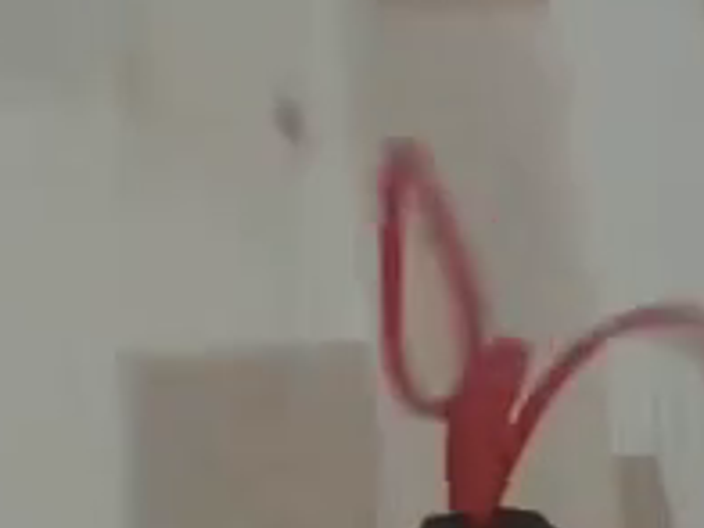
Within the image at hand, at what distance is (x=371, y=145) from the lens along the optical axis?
23.8cm

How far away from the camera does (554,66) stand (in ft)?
0.802

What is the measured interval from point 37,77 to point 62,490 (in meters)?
0.087

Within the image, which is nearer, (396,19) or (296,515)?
(296,515)

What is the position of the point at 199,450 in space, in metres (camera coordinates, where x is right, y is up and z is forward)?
(-0.028, -0.035, 0.214)

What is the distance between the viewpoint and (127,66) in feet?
0.803

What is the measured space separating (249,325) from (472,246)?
1.81 inches

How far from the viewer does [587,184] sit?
234 millimetres

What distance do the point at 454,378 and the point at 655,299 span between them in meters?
0.043

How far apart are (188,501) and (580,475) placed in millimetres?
72

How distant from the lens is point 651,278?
22.6cm

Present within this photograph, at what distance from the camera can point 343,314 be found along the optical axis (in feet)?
0.733

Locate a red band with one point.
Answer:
[468,389]

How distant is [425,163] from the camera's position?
0.236 meters

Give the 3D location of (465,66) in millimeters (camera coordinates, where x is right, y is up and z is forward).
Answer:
(24, 40, 244)

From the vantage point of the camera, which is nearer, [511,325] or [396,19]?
[511,325]

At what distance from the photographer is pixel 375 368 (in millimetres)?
219
